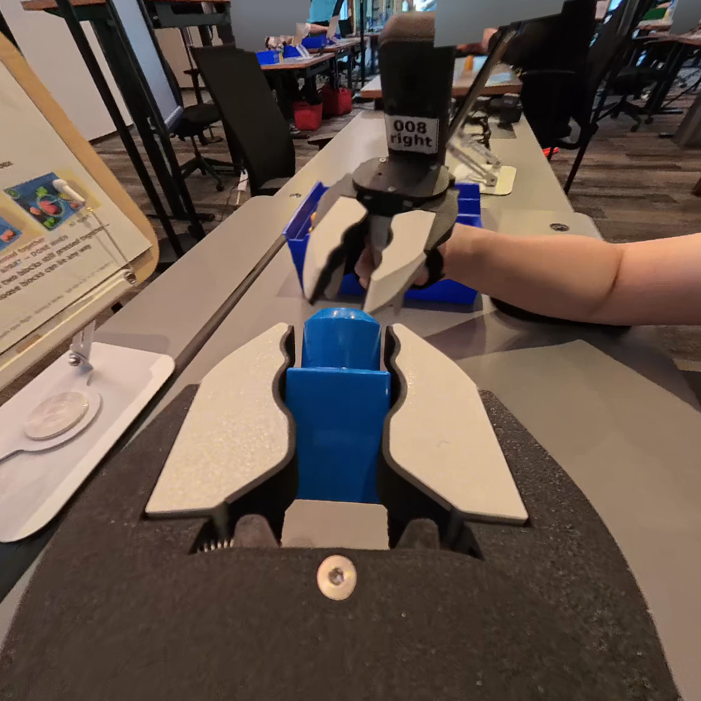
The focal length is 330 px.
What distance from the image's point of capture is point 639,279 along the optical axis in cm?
34.9

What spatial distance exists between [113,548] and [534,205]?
3.154 feet

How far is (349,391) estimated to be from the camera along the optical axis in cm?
9.6

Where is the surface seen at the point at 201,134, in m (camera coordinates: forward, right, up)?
(2.692, -1.254, 1.805)

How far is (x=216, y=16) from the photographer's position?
2.117 metres

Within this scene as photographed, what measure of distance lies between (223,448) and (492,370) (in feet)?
1.251

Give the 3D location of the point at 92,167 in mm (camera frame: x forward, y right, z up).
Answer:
(303, -246, 174)

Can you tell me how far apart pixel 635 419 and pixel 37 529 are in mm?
575

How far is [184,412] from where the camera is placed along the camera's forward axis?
0.269ft

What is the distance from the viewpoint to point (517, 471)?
0.236 ft

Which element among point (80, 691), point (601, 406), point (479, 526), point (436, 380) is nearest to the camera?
point (80, 691)

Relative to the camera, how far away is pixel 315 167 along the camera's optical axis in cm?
107.1

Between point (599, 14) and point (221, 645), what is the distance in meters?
3.118

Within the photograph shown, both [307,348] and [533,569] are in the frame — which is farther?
[307,348]

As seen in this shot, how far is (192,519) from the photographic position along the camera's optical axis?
0.060 metres

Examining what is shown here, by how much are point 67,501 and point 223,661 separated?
1.198ft

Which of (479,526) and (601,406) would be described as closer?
(479,526)

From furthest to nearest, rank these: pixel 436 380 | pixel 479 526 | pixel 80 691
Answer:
pixel 436 380 > pixel 479 526 > pixel 80 691

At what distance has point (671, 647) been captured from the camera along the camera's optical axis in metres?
0.225

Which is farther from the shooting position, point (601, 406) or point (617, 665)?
point (601, 406)

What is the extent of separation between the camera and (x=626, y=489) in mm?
297

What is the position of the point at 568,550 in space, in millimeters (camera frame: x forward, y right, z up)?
(59, 38, -35)

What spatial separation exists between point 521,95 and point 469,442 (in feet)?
7.803
